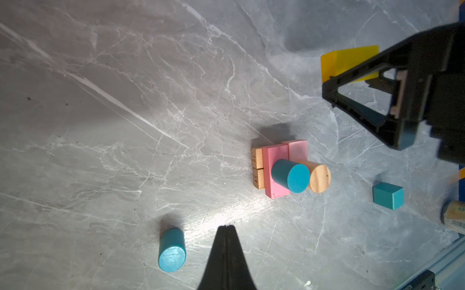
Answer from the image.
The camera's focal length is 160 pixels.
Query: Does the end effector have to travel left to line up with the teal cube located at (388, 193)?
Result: No
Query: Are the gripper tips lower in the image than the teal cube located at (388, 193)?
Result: Yes
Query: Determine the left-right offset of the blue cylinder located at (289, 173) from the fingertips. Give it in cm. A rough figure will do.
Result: right: 7
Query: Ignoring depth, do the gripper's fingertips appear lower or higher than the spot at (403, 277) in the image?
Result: Higher
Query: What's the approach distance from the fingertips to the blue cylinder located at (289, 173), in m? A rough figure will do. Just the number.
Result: 0.08
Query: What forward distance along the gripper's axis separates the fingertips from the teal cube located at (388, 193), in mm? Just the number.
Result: 149
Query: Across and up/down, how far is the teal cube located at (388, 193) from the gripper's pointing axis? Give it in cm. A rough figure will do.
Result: right: 28 / down: 11
